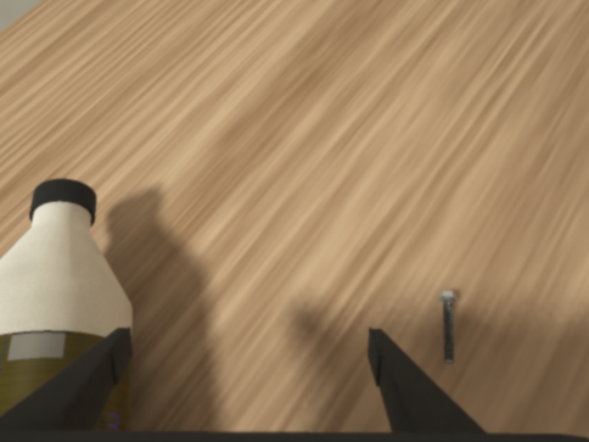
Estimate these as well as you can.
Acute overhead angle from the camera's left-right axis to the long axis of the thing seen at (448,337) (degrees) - 81°
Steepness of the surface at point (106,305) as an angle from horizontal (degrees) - 74°
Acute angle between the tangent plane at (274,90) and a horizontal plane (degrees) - 0°
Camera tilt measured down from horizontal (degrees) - 56°
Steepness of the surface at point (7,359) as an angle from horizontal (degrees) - 21°
